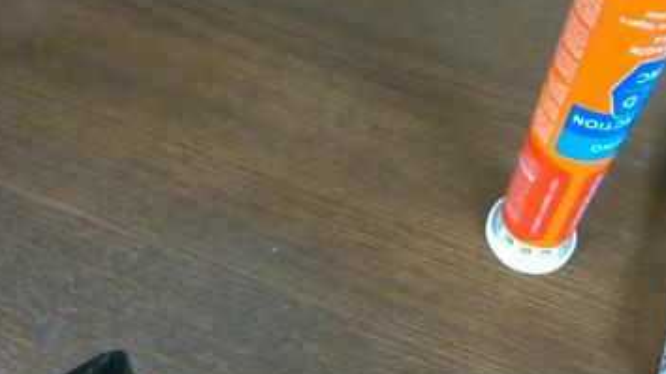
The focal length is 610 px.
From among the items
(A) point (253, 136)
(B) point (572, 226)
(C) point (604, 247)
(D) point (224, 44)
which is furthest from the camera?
(D) point (224, 44)

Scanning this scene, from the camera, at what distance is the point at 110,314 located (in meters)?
0.224

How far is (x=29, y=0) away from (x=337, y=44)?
5.88 inches

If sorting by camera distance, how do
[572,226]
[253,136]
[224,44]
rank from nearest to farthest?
[572,226]
[253,136]
[224,44]

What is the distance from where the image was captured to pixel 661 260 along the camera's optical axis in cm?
22.2

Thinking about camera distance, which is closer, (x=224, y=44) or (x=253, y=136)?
(x=253, y=136)

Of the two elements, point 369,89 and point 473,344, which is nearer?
point 473,344

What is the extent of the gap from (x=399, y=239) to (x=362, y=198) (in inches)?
0.93

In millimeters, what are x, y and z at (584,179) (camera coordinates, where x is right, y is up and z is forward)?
(76, 2, 177)

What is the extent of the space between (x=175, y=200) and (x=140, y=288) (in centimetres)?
3.7

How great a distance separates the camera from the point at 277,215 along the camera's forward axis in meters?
0.242

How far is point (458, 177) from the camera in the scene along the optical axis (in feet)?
0.815

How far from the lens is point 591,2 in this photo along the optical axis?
0.433ft

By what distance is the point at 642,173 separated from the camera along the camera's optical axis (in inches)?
9.61

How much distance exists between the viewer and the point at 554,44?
291 millimetres

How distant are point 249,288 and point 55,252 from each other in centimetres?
7.1

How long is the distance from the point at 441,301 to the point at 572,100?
0.310ft

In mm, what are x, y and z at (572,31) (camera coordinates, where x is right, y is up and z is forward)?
(59, 39, 144)

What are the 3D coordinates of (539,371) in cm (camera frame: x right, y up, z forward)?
(7.0, -6.3, 20.2)

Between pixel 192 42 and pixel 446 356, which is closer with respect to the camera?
pixel 446 356

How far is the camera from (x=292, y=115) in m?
0.270

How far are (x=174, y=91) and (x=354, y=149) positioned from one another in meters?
0.084

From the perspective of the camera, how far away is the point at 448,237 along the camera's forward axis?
233mm
